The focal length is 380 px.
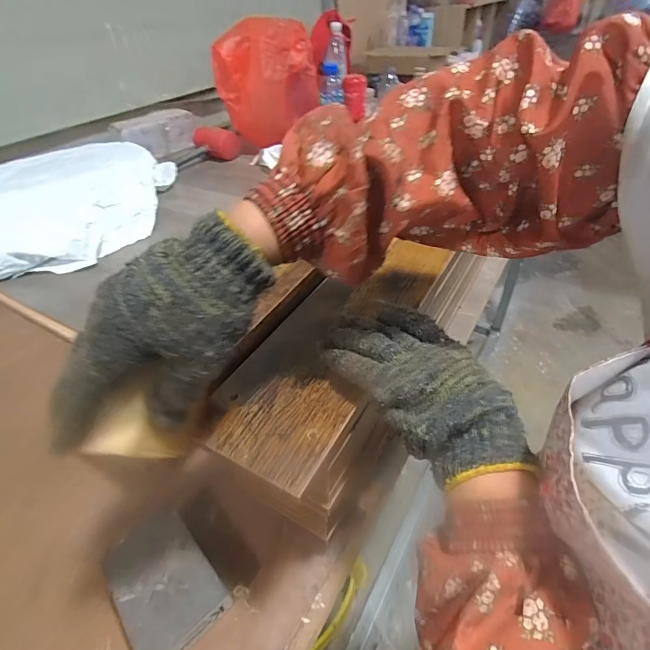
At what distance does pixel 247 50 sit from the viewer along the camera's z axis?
102.1 cm

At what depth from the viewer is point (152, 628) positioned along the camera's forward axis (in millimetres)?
288

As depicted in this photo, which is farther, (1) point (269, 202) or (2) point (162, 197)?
(2) point (162, 197)

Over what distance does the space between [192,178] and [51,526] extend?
0.906 m

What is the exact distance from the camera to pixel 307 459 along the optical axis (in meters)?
0.239

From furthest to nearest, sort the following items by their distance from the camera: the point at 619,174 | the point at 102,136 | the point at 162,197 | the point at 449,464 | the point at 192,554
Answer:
the point at 102,136 → the point at 162,197 → the point at 192,554 → the point at 449,464 → the point at 619,174

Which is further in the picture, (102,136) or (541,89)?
(102,136)

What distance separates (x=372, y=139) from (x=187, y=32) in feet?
5.360

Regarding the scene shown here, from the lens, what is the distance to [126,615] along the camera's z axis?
299 mm

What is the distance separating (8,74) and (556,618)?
155.9cm

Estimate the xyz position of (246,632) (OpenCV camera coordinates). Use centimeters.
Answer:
(-6.3, 24.5, 30.5)

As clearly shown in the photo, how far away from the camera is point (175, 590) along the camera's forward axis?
1.004ft

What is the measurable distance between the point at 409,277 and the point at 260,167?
865mm

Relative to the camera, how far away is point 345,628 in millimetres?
1009

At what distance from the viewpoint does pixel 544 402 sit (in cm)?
157.7

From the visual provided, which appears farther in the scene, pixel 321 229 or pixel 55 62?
pixel 55 62

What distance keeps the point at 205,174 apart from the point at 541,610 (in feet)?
3.755

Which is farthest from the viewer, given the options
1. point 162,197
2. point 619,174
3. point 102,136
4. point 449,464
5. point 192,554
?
point 102,136

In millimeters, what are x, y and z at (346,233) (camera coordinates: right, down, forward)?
(12, -51, 214)

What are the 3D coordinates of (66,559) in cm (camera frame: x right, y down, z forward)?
(-24.0, 21.8, 35.7)

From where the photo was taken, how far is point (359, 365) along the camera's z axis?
0.260 meters

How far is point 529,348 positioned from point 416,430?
5.488 ft

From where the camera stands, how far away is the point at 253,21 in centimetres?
104.6
